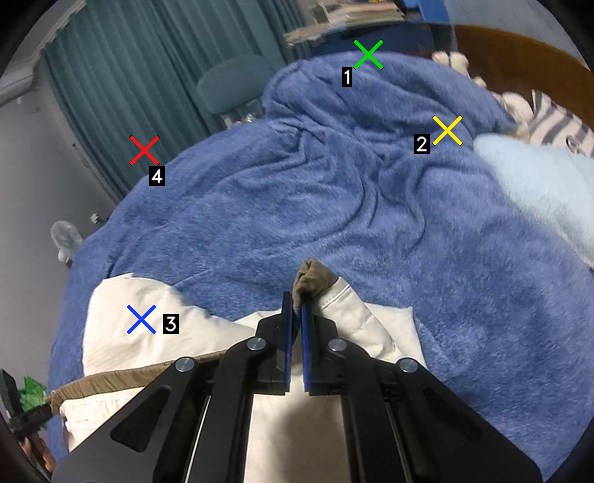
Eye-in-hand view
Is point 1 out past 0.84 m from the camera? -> no
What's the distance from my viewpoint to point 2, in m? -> 0.294 m
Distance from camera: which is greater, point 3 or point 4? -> point 4
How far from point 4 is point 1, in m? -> 2.047 m
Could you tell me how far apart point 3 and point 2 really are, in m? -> 0.528 m
